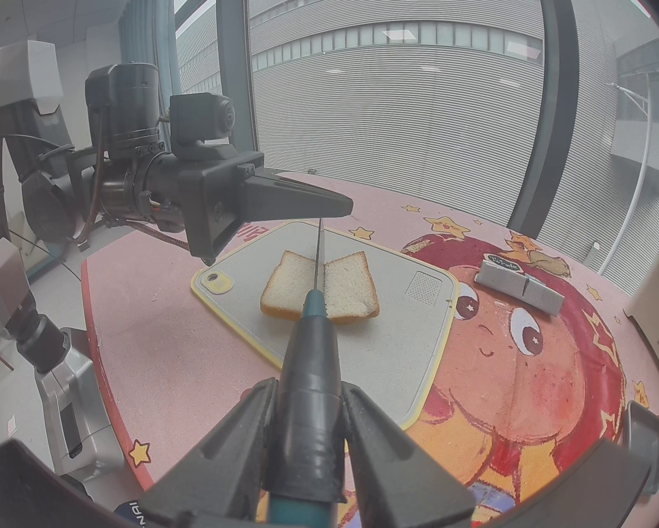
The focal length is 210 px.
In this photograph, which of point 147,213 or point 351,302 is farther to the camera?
point 351,302

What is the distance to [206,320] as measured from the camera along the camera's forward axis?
0.18 meters

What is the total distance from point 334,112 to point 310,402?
1121mm

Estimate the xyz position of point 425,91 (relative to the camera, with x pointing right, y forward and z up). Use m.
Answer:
(0.372, 0.645, 0.644)

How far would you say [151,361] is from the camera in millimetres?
138

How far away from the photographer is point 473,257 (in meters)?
0.29

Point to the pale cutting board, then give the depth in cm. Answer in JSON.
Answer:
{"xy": [400, 328], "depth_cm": 18.0}

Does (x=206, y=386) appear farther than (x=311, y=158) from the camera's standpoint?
No

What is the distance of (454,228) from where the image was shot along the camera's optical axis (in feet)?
1.17

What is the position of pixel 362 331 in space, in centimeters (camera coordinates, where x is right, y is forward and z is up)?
(2.9, 17.6, -5.7)

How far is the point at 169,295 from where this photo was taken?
203 millimetres

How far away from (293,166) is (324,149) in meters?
0.25

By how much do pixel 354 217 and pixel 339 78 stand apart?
33.48 inches

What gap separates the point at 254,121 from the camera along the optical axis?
1.16m

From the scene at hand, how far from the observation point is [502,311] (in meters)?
0.20

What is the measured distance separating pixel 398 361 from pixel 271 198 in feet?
0.49

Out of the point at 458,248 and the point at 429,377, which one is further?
the point at 458,248

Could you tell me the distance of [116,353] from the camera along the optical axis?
0.445ft
